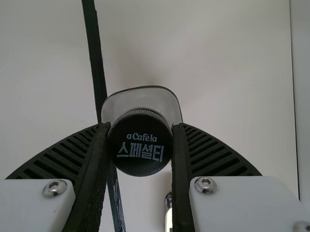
Given pixel 23,47 and pixel 147,131, the farther one from the lens is pixel 23,47.
Along the camera's viewing axis, the bottle cap @ 140,145 is 104 millimetres out.
The depth of pixel 135,211 is 313 millimetres.
The z-distance from the camera to pixel 213,96 is 304 millimetres.
The distance separating the bottle cap @ 140,145 and pixel 281,31 is roughly 326 millimetres.
Pixel 281,31 appears at a camera distance of 302 millimetres.
Along the camera's viewing axis, pixel 139,205 is 313 millimetres out.
